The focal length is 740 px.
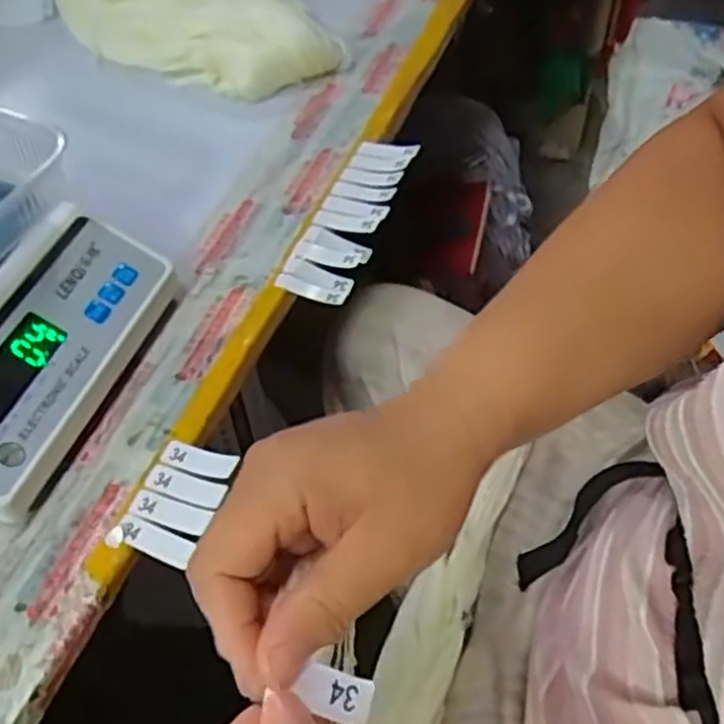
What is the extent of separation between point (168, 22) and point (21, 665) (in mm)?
529

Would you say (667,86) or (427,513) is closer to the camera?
(427,513)

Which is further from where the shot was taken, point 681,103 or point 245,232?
point 681,103

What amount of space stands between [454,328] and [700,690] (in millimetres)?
370

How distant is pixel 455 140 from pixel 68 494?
77.5 centimetres

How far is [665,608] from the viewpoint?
313 millimetres

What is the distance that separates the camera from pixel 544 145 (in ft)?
4.632

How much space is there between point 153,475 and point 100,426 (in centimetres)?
5.2

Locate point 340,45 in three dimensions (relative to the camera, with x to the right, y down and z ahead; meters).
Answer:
(-0.019, -0.274, 0.650)

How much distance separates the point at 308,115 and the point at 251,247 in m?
0.163

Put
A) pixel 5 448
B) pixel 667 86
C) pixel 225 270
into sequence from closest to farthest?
pixel 5 448, pixel 225 270, pixel 667 86

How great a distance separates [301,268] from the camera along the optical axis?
509 millimetres

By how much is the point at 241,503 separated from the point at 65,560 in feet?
0.672

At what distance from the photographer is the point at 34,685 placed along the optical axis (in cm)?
34.9

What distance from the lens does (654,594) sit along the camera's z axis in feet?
1.048

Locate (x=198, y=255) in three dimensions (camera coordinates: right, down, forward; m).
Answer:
(-0.117, -0.075, 0.525)

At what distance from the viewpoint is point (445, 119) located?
40.30 inches

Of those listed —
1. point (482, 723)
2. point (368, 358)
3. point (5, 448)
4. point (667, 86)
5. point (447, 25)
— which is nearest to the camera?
point (5, 448)

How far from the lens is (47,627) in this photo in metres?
0.367

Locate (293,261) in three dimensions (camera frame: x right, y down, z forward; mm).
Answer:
(-48, -69, 510)

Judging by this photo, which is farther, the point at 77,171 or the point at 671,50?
the point at 671,50

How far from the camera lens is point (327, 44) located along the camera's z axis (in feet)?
2.110

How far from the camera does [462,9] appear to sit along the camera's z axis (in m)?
0.715
